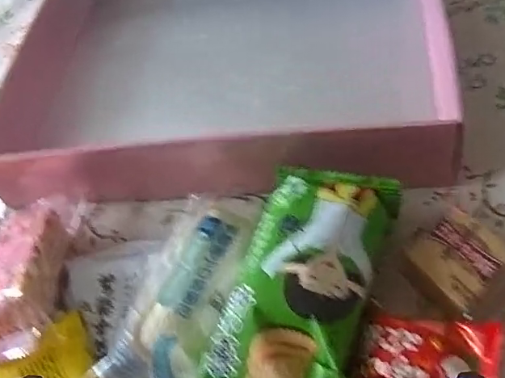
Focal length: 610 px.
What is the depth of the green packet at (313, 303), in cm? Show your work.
Physical size ≈ 4.8 cm
Opposite edges: (234, 285), (360, 315)
Size in pixels = sqrt((360 - 234)^2 + (315 - 285)^2) = 130 px
Distance = focal length * physical size / size in pixels = 610 * 4.8 / 130 = 22.5 cm
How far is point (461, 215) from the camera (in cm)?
24.4
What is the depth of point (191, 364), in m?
0.229
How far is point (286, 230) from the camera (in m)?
0.233
